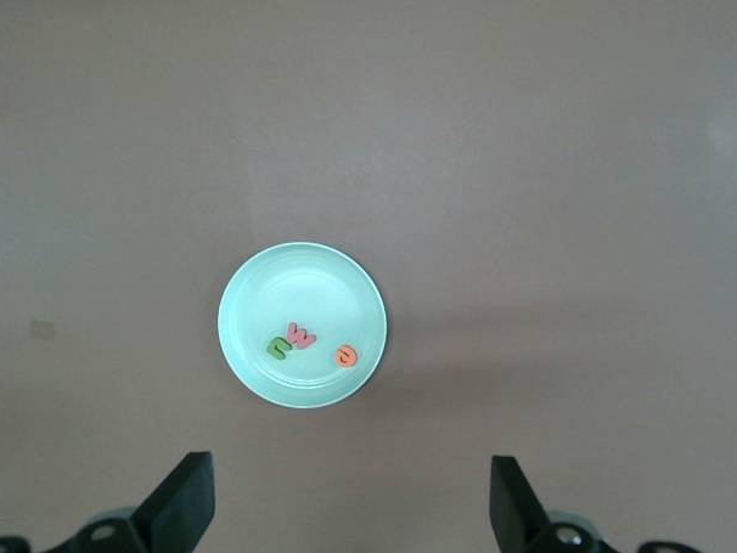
image from the wrist: is it up or down to get on the green plate @ [287, 274]

up

The green plate @ [287, 274] is how far from the camera?

approximately 56.7 centimetres

Relative to the hand, does the green plate @ [287, 274] fall on the left or right?

left

